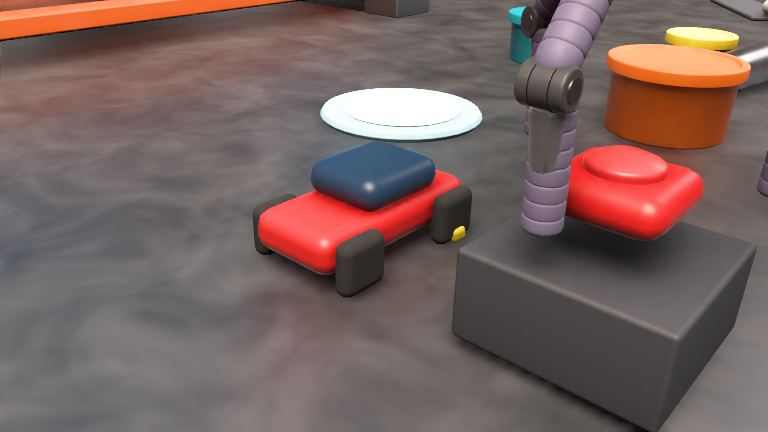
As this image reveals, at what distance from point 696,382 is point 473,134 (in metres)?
0.27

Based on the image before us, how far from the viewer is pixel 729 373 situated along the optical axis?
251 millimetres

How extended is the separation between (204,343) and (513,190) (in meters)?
0.21

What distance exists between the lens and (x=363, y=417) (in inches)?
8.91

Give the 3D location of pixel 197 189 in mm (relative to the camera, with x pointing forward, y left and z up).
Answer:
(391, 107, 15)

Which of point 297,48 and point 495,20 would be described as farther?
point 495,20

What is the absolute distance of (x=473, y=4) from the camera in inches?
40.67

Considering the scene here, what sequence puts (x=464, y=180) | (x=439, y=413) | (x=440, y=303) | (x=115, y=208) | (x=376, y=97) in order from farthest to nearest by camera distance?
(x=376, y=97) > (x=464, y=180) > (x=115, y=208) > (x=440, y=303) > (x=439, y=413)

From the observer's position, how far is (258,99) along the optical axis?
557 millimetres

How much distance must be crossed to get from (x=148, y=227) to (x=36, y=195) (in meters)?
0.08

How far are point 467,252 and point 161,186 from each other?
222 millimetres

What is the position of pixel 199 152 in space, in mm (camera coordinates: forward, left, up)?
(445, 120, 41)

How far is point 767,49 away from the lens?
597mm

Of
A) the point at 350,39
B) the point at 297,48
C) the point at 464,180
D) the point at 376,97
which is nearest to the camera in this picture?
the point at 464,180

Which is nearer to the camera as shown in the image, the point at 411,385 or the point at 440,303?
the point at 411,385

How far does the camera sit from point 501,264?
0.23m

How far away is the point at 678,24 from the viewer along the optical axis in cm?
91.2

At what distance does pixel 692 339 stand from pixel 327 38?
0.64 metres

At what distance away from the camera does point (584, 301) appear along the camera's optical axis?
0.21m

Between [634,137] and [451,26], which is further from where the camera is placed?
[451,26]

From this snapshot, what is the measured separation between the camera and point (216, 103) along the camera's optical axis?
21.43 inches

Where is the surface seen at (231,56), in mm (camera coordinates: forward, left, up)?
(692, 155, 162)

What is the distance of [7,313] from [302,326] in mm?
120
